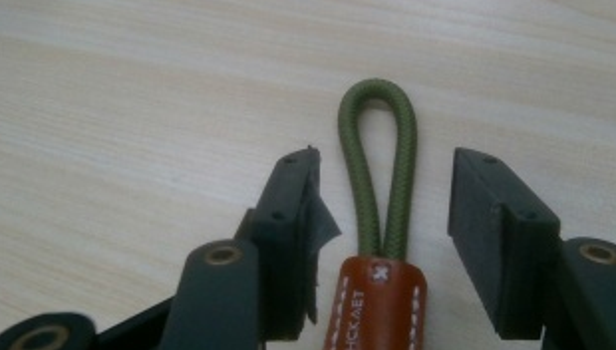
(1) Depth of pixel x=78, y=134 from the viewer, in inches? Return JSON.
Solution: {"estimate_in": 7.4}
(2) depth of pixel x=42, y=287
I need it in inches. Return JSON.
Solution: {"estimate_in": 6.5}
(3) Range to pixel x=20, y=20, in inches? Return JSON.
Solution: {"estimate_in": 8.9}
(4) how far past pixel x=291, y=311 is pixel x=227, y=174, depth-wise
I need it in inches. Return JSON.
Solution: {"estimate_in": 3.4}
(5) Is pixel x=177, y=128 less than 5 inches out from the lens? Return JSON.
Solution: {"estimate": false}
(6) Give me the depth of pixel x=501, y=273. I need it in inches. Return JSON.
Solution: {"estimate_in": 2.9}
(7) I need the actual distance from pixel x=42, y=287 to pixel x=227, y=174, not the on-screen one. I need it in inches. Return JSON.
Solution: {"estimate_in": 3.0}
